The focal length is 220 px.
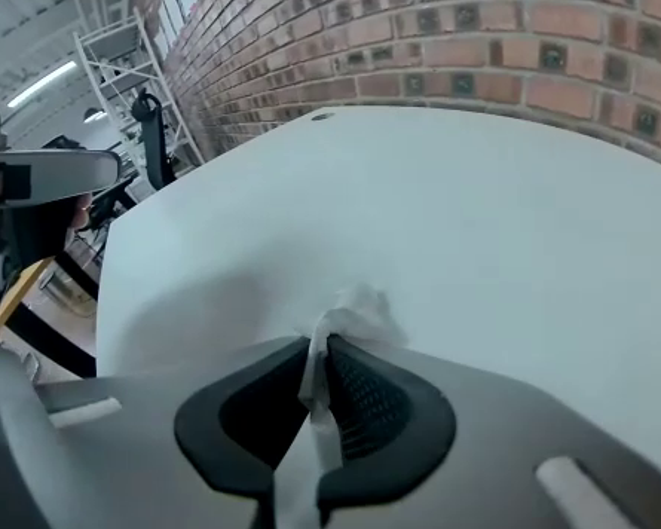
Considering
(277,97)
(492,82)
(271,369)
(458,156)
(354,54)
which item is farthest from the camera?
(277,97)

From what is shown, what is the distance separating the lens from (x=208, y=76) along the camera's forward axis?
0.83 m

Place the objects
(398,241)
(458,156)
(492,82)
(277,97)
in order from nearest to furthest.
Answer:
(398,241), (458,156), (492,82), (277,97)

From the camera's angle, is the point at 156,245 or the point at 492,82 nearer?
the point at 156,245

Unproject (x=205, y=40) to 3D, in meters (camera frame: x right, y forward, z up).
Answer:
(-0.586, 0.637, 1.022)

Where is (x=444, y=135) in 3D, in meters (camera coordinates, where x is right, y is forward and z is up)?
(0.161, 0.257, 0.171)

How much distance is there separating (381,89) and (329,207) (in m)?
0.41

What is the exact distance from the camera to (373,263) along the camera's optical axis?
0.487ft

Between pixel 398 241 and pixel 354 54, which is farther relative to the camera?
pixel 354 54

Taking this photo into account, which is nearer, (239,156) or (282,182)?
(282,182)

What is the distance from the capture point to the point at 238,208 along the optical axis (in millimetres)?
236

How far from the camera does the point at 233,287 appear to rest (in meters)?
0.16

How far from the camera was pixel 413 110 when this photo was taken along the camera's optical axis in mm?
359

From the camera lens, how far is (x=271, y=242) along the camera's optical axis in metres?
0.18

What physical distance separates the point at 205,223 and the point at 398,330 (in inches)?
8.87

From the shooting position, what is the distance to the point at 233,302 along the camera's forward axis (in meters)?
0.15

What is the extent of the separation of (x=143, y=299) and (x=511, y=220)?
316 millimetres

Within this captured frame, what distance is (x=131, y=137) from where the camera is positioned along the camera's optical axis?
1643 mm

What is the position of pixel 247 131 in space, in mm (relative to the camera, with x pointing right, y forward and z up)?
(-419, 948, 657)

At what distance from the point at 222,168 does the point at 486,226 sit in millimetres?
401

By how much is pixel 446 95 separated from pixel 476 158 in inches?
9.45

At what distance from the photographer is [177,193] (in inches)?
12.66

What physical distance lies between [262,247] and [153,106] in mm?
1473
